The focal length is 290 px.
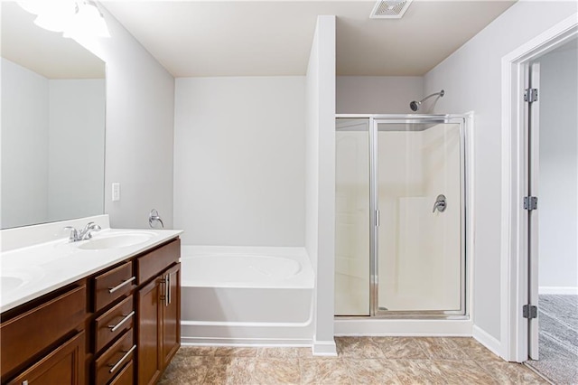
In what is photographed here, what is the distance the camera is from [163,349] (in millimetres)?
1651

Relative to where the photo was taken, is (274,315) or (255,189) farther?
(255,189)

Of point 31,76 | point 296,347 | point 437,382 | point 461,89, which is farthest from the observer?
point 461,89

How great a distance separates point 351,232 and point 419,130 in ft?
3.43

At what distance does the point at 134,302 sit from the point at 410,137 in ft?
7.59

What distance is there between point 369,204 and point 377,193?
12 centimetres

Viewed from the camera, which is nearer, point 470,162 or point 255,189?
point 470,162

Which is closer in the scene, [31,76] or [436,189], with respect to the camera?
[31,76]

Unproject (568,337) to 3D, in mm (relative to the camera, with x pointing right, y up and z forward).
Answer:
(2161, -1121, 2273)

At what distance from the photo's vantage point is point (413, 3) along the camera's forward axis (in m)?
1.96

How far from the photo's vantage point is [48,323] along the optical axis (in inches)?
33.9

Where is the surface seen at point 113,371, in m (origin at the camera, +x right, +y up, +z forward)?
(-0.70, -0.72, 1.18)

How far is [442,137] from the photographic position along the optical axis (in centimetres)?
251

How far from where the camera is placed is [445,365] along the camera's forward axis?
6.38ft

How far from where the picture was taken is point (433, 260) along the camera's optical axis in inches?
101

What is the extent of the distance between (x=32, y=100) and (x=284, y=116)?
7.27 feet

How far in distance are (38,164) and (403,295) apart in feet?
8.82

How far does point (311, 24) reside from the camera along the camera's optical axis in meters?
2.20

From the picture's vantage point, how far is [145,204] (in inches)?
104

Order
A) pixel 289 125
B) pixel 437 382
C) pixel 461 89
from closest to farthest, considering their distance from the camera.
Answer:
pixel 437 382, pixel 461 89, pixel 289 125

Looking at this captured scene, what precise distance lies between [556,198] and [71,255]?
4.31 metres

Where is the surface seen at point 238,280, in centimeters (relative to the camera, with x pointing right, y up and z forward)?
(-50, -88, 295)

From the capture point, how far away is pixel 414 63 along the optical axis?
9.77 feet
